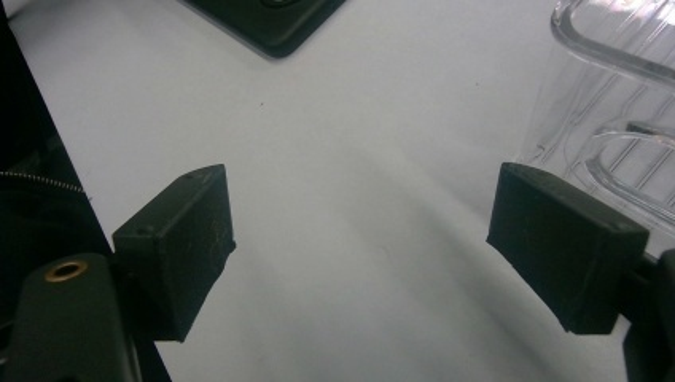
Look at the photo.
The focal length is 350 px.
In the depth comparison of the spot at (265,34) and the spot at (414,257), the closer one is the spot at (414,257).
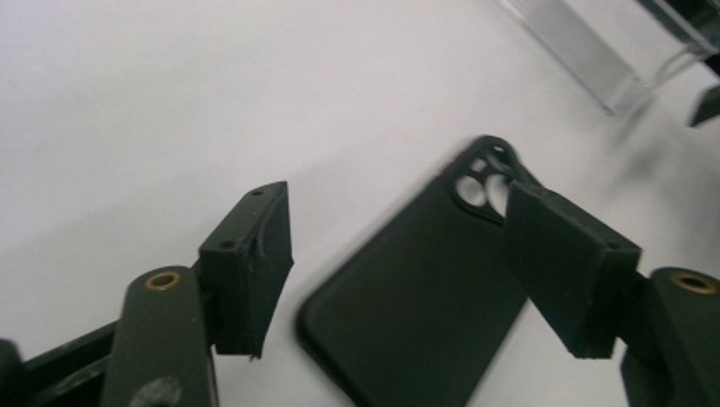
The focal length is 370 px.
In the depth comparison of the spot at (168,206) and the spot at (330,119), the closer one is the spot at (168,206).
